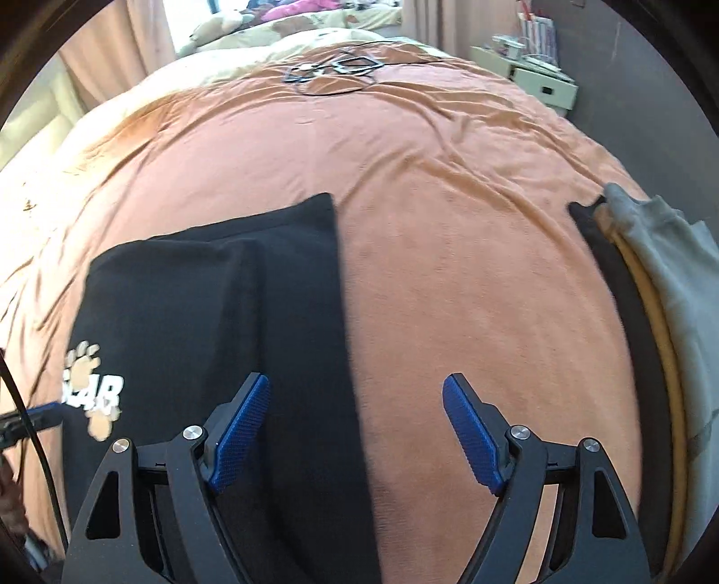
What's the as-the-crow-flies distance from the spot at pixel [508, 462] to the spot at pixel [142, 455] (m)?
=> It's about 0.111 m.
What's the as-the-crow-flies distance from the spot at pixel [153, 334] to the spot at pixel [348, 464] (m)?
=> It's about 0.153 m.
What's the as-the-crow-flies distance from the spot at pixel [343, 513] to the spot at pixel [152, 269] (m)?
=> It's about 0.221 m.
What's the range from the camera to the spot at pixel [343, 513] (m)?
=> About 0.116 m from the camera.
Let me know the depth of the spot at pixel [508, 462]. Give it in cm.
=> The camera is 6.3 cm from the spot at pixel [508, 462].
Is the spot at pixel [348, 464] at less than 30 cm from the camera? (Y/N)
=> Y
